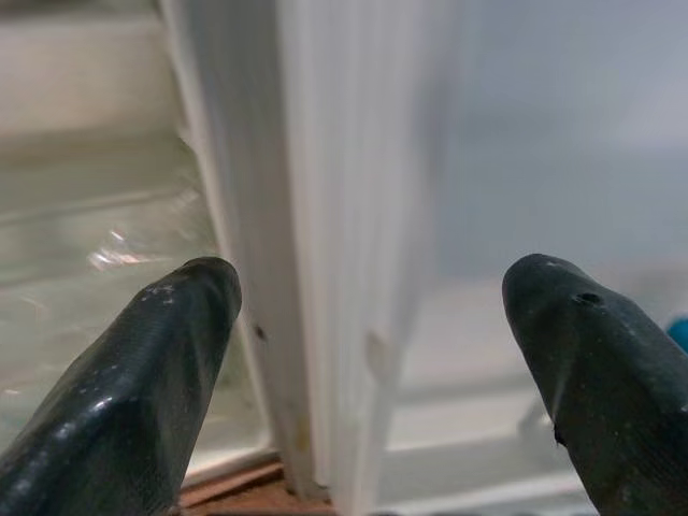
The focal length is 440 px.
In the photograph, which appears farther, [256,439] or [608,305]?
[256,439]

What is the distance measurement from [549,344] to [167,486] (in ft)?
0.23

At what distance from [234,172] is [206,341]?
0.384 ft

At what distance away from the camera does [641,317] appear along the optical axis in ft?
0.23

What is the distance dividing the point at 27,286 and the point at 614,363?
411mm

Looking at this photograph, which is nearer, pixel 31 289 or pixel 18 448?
pixel 18 448

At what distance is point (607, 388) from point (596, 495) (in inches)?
0.70

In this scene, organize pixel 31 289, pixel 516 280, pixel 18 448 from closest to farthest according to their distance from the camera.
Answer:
pixel 18 448 → pixel 516 280 → pixel 31 289

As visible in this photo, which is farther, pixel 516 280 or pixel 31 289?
pixel 31 289

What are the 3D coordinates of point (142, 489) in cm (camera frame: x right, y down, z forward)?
(-3.0, 3.3, 6.3)

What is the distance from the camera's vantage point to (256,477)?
1.568ft

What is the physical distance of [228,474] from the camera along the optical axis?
1.536ft

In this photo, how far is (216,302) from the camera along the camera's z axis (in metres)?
0.09

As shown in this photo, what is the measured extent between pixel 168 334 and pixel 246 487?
48.2cm

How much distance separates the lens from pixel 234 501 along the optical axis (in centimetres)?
47.0

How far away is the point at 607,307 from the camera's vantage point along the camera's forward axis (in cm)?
7.3

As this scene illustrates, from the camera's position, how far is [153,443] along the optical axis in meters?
0.06

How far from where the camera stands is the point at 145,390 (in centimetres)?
6.0

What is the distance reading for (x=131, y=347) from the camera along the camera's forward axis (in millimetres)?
63

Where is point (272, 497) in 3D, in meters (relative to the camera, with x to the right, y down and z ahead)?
(-0.081, 0.257, 0.473)

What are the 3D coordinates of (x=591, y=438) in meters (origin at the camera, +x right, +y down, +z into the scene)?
(0.040, 0.029, 0.071)

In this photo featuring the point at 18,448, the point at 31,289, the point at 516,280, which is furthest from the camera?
the point at 31,289
